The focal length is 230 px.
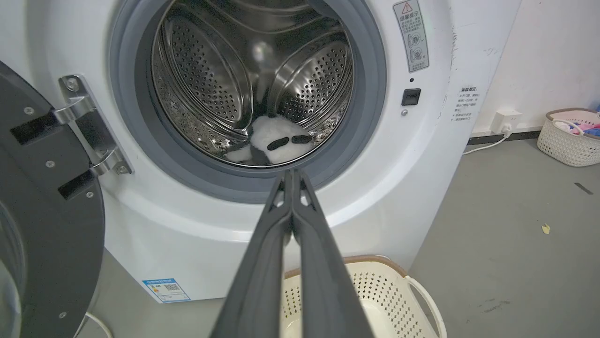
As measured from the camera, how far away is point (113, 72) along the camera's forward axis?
25.2 centimetres

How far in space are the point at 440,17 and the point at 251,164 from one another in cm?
36.7

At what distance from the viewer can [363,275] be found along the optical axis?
482 mm

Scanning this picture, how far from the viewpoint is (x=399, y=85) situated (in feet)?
0.951

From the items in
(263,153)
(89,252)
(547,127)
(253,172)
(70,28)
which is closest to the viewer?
(70,28)

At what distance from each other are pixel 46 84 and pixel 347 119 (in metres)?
0.379

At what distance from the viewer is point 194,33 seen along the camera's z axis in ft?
1.846

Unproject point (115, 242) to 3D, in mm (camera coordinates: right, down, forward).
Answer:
(-312, 137, 388)

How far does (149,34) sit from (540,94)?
136.9 cm

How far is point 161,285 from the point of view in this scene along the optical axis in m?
0.484

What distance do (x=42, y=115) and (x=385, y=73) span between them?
14.92 inches

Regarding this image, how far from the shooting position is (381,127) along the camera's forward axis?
325 millimetres

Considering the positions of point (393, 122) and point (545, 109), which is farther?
point (545, 109)

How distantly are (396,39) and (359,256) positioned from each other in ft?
1.307

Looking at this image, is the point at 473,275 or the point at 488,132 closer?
the point at 473,275

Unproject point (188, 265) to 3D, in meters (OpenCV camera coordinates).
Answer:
(-0.211, 0.199, 0.446)

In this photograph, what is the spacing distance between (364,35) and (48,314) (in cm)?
49.0

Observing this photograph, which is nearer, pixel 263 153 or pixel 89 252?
pixel 89 252

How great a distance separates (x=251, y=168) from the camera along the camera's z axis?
1.470ft

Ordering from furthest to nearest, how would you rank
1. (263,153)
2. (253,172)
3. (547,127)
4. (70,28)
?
1. (547,127)
2. (263,153)
3. (253,172)
4. (70,28)

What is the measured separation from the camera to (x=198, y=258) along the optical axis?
17.16 inches

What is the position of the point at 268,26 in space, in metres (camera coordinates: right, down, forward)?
(-0.068, -0.340, 0.561)

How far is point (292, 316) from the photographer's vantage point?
0.479 m
